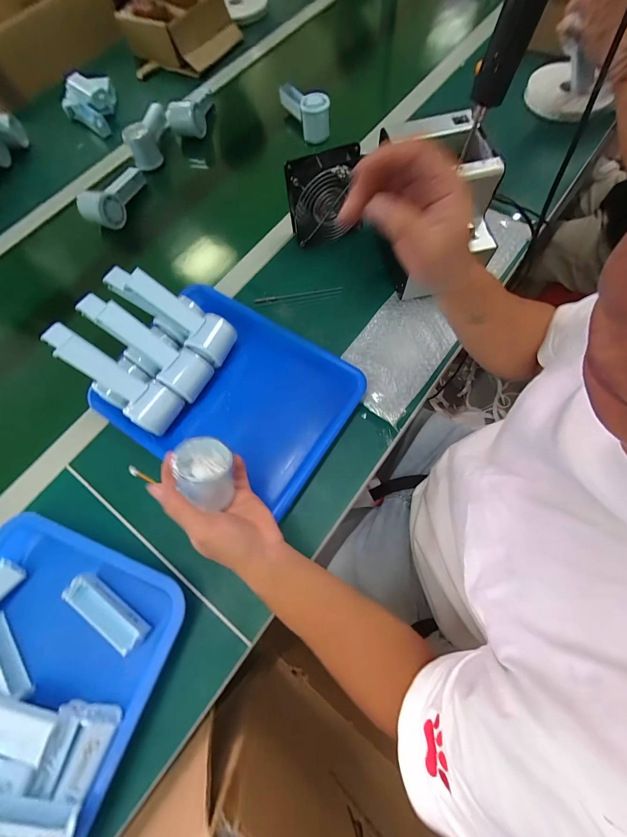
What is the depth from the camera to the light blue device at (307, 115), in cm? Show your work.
Opposite edges: (286, 83), (324, 142)
Real span across the view ≈ 14.4 cm
Apparent span = √((324 − 286)² + (142 − 83)²) = 70 px
Focal length ≈ 320 px
Distance from the camera = focal length × real span / apparent span = 320 × 14.4 / 70 = 65.8 cm
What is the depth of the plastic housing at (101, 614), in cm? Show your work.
Opposite edges: (72, 580), (138, 643)
Real span across the view ≈ 10.6 cm
Apparent span = √((138 − 72)² + (643 − 580)²) = 91 px
Distance from the camera = focal length × real span / apparent span = 320 × 10.6 / 91 = 37.3 cm
